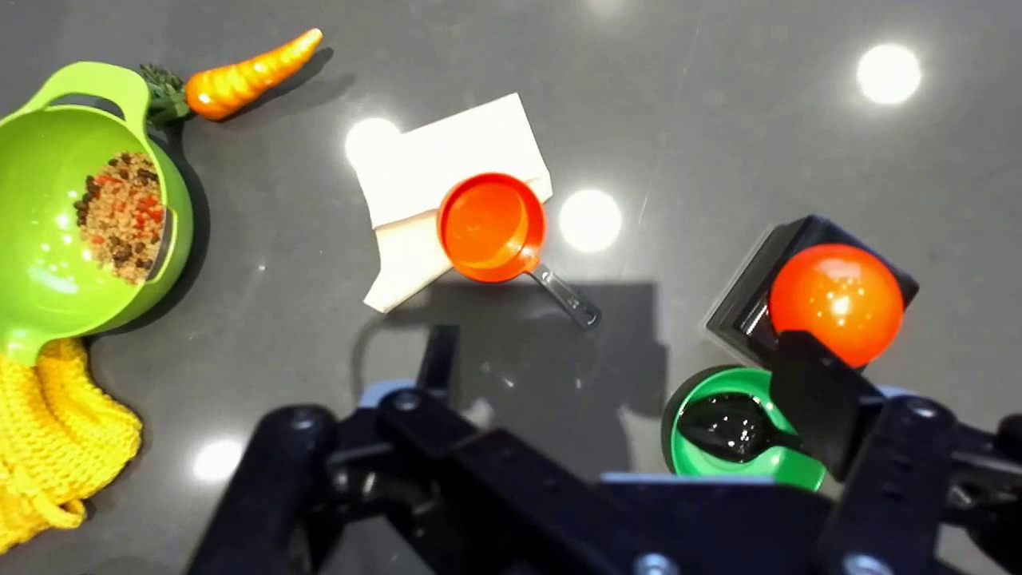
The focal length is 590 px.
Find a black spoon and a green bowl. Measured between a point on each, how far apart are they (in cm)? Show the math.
Black spoon: pixel (722, 427), depth ≈ 49.3 cm
Green bowl: pixel (47, 264), depth ≈ 52.5 cm
Difference across the image ≈ 60.8 cm
Depth difference = 52.5 − 49.3 = 3.2 cm
Distance = √(difference across the image² + depth difference²) = √(60.8² + 3.2²) = 60.9 cm
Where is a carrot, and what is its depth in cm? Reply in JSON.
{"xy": [251, 75], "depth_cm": 52.1}
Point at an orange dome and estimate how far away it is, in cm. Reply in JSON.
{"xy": [833, 295], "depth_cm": 42.0}
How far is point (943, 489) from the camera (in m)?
0.087
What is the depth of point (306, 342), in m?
0.538
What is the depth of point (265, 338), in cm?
54.0
